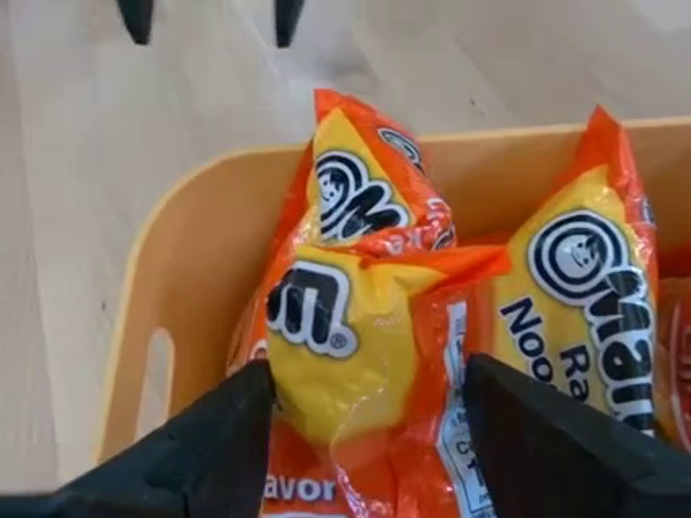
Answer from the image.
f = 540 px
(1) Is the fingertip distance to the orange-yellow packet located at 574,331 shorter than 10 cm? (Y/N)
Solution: Y
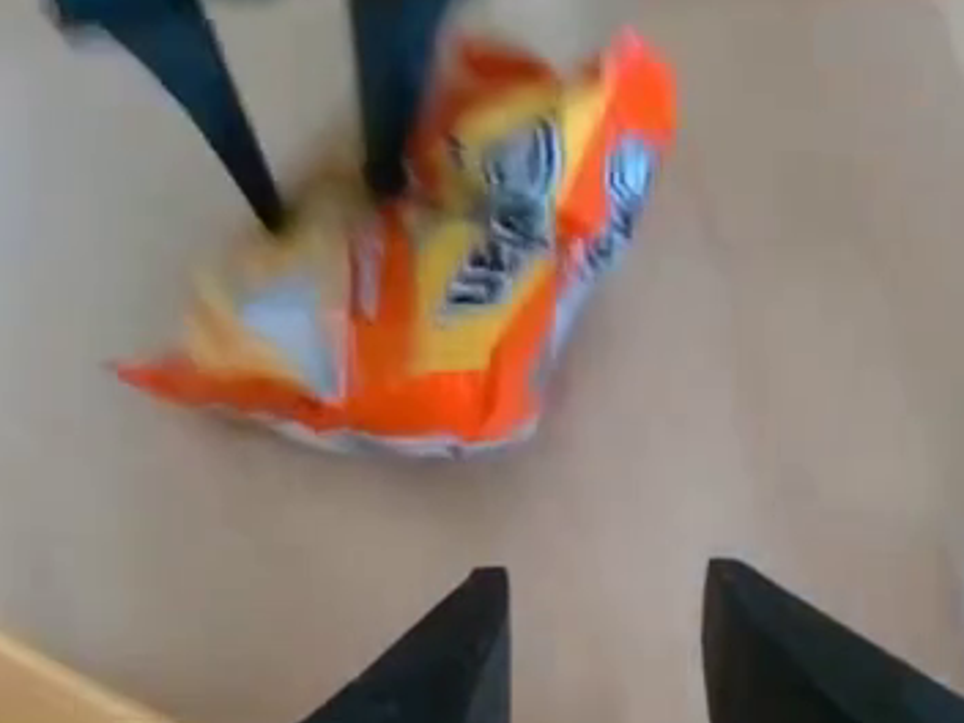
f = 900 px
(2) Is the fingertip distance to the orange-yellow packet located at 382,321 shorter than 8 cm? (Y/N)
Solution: N
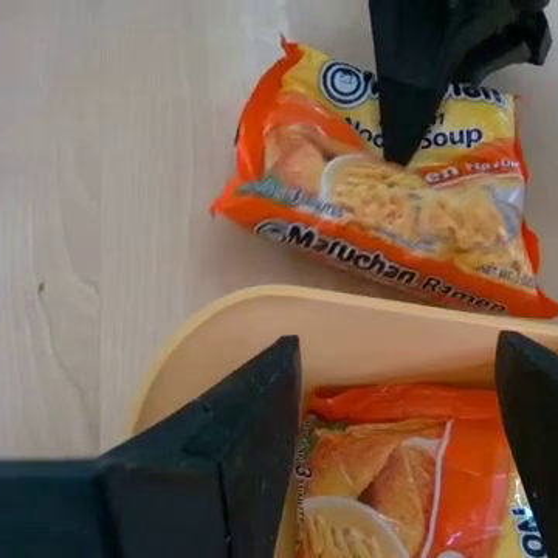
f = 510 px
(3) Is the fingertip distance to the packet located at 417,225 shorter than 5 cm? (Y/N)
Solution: N
